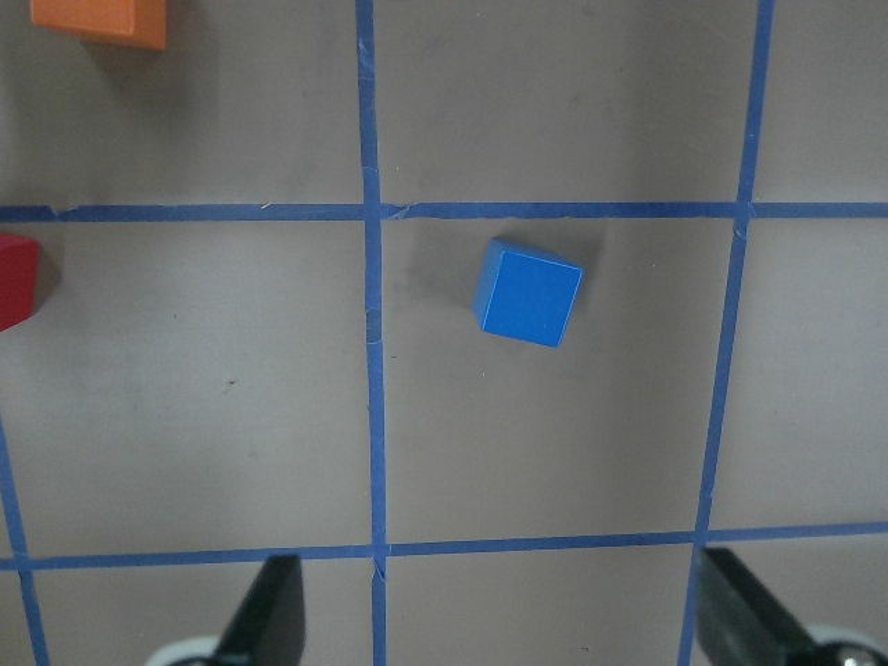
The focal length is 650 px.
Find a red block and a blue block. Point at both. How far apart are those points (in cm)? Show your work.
Red block: pixel (20, 253), depth: about 36.8 cm
Blue block: pixel (529, 287), depth: about 36.5 cm
Gap across the image: about 29.2 cm
Depth gap = 36.8 - 36.5 = 0.3 cm
Total distance = sqrt(gap across the image^2 + depth gap^2) = sqrt(29.2^2 + 0.3^2) = 29.2 cm
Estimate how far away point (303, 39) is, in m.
0.367
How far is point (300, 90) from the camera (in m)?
0.374
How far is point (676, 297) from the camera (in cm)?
42.5
